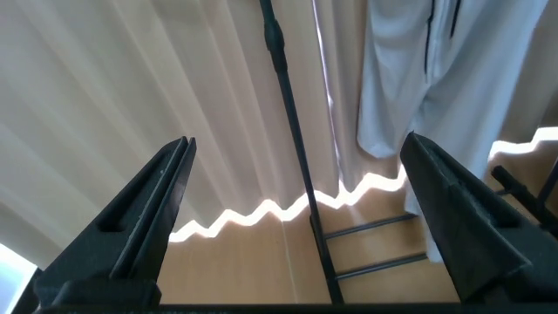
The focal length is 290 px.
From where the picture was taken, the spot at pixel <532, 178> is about 102.0 cm away.
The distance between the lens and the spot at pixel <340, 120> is 88.0 cm.
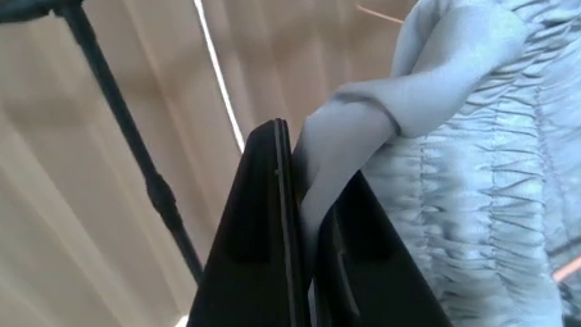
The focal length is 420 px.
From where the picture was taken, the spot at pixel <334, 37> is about 75.3 cm away.
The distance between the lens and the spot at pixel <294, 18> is 70.6 cm.
